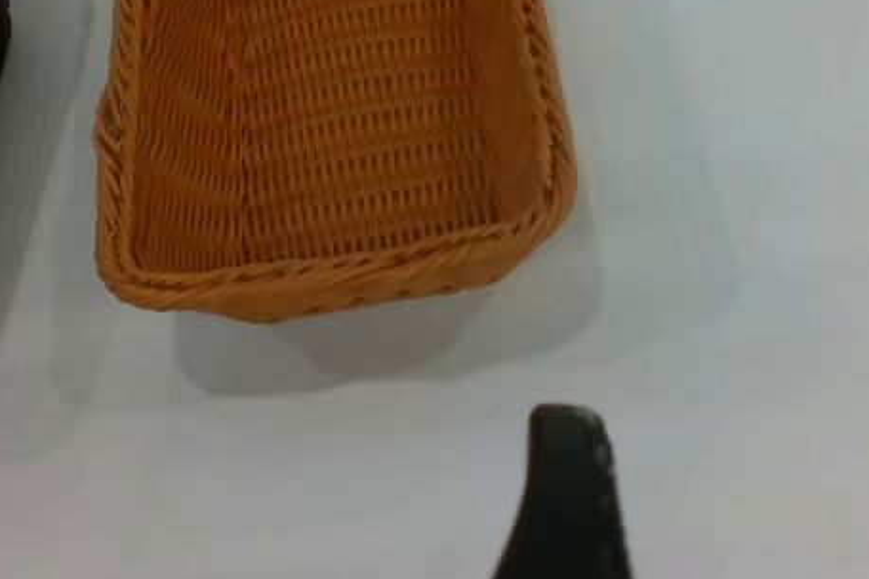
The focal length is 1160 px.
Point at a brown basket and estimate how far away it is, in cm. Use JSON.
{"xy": [332, 44], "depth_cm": 60.7}
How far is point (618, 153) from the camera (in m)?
0.554
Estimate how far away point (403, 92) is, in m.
0.584
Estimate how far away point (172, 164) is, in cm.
53.0
